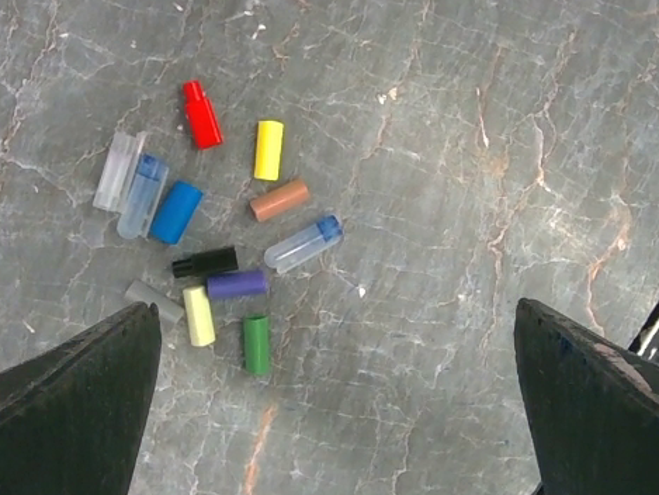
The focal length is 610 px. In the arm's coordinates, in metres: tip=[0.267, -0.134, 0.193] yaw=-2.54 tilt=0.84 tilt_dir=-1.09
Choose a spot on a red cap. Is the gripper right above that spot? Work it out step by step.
Red cap: at (198, 107)
Spot straight below the gripper: (293, 256)
Error right in the image ≈ -0.048 m
Error up in the image ≈ 0.077 m
Image right, in the arm's axes = (cos(yaw), sin(yaw)) = (cos(-2.54), sin(-2.54)) = (-0.824, -0.566)
Image up, in the arm's axes = (-sin(yaw), cos(yaw)) = (0.566, -0.824)
Move = error right × image right + error up × image up = -0.048 × (-0.824, -0.566) + 0.077 × (0.566, -0.824) = (0.083, -0.036) m
Target = tip + move = (0.267, -0.134) + (0.083, -0.036) = (0.350, -0.170) m
Length of the move = √(0.083² + (-0.036)²) = 0.090 m
Lined up (within 0.02 m)? 0.090 ≥ 0.02, so no
